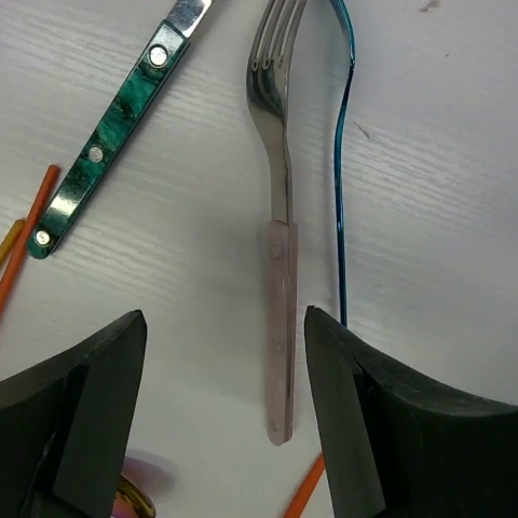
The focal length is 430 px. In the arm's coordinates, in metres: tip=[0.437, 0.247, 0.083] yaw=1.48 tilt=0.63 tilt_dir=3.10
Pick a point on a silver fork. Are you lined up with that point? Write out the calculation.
Silver fork: pixel (274, 40)
Spot straight below the gripper: (232, 277)
Gap right in the picture ≈ 0.019 m
Gap up in the picture ≈ 0.097 m
Picture right, in the arm's axes = (cos(yaw), sin(yaw)) = (cos(1.48), sin(1.48)) = (0.091, 0.996)
Picture up, in the arm's axes = (-sin(yaw), cos(yaw)) = (-0.996, 0.091)
Move = gap right × picture right + gap up × picture up = 0.019 × (0.091, 0.996) + 0.097 × (-0.996, 0.091) = (-0.095, 0.028) m
Goal = tip + move = (0.437, 0.247) + (-0.095, 0.028) = (0.342, 0.275) m
Length of the move = √((-0.095)² + 0.028²) = 0.099 m
Lined up (within 0.02 m)? 0.099 ≥ 0.02, so no
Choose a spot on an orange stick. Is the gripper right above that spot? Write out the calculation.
Orange stick: pixel (13, 269)
Spot straight below the gripper: (232, 277)
Gap right in the picture ≈ -0.101 m
Gap up in the picture ≈ 0.005 m
Picture right, in the arm's axes = (cos(yaw), sin(yaw)) = (cos(1.48), sin(1.48)) = (0.091, 0.996)
Picture up, in the arm's axes = (-sin(yaw), cos(yaw)) = (-0.996, 0.091)
Move = gap right × picture right + gap up × picture up = -0.101 × (0.091, 0.996) + 0.005 × (-0.996, 0.091) = (-0.014, -0.100) m
Goal = tip + move = (0.437, 0.247) + (-0.014, -0.100) = (0.423, 0.147) m
Length of the move = √((-0.014)² + (-0.100)²) = 0.101 m
Lined up (within 0.02 m)? 0.101 ≥ 0.02, so no
